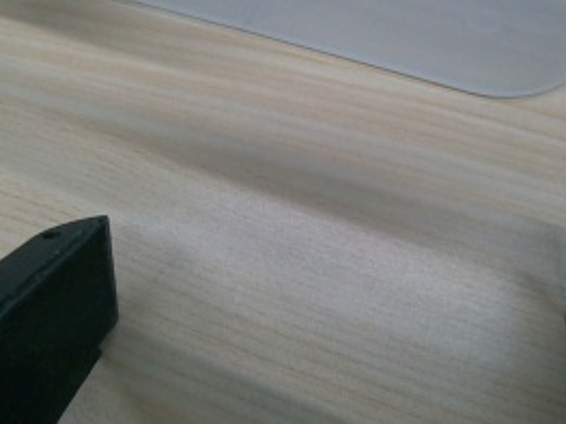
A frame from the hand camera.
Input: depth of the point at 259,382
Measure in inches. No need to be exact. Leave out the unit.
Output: 4
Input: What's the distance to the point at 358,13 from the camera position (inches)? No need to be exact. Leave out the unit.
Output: 5
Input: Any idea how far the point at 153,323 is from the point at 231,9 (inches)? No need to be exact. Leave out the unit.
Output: 4
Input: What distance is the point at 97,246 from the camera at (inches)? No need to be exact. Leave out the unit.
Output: 3
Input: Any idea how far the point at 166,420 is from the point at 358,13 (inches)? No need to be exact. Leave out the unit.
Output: 5
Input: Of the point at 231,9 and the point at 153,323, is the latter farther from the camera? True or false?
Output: False.
